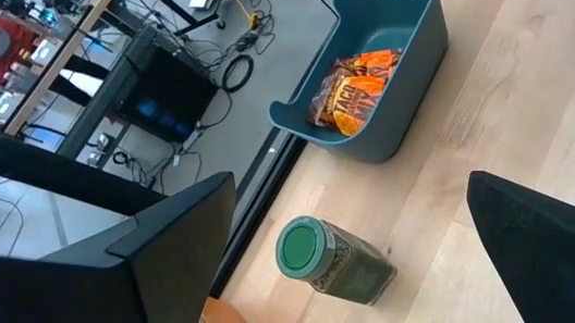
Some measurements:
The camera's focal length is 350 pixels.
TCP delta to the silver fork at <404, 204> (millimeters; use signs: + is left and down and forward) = Silver fork not visible
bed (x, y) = Not found
can see the dark-green jar = True
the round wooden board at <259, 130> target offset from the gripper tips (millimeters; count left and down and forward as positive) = Not in the image
